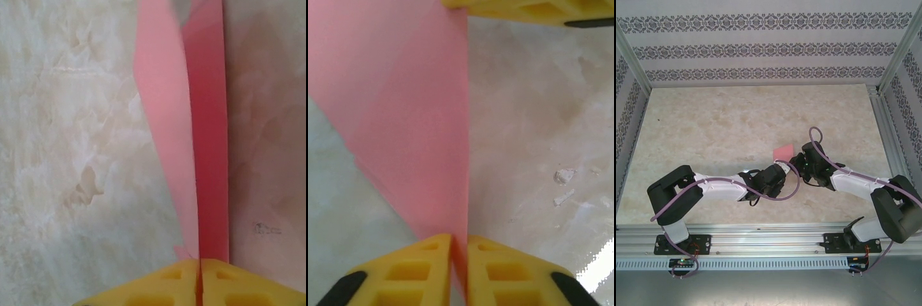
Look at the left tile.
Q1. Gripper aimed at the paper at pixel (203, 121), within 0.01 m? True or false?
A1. false

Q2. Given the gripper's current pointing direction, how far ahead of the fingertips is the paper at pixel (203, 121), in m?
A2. 0.067 m

